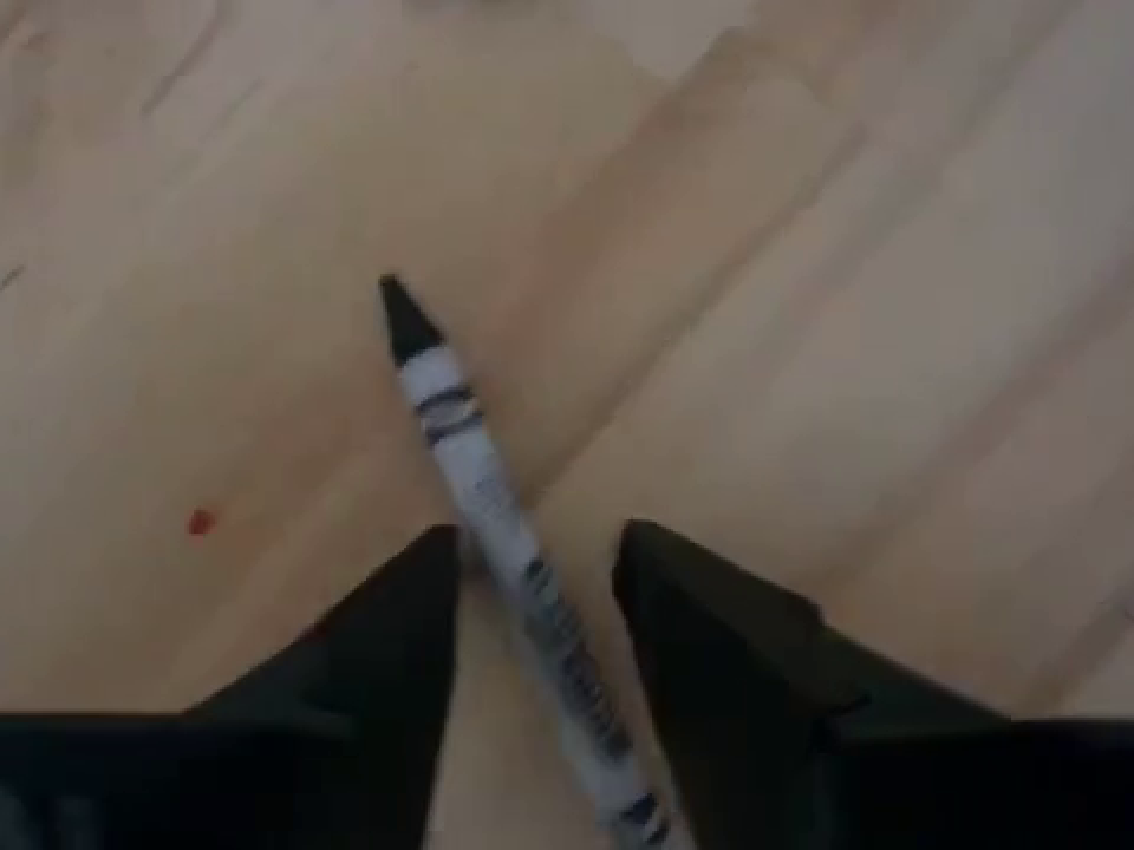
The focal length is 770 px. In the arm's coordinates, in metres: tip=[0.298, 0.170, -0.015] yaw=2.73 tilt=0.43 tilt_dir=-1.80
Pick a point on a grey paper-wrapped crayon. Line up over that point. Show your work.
Grey paper-wrapped crayon: at (494, 511)
Spot straight below the gripper: (558, 565)
Gap right in the image ≈ -0.008 m
Gap up in the image ≈ 0.008 m
Image right, in the arm's axes = (cos(yaw), sin(yaw)) = (cos(2.73), sin(2.73)) = (-0.916, 0.400)
Image up, in the arm's axes = (-sin(yaw), cos(yaw)) = (-0.400, -0.916)
Move = gap right * image right + gap up * image up = -0.008 * (-0.916, 0.400) + 0.008 * (-0.400, -0.916) = (0.004, -0.011) m
Goal = tip + move = (0.298, 0.170) + (0.004, -0.011) = (0.302, 0.159) m
Length of the move = sqrt(0.004^2 + (-0.011)^2) = 0.012 m
Already lined up (within 0.02 m)? 0.012 < 0.02, so yes
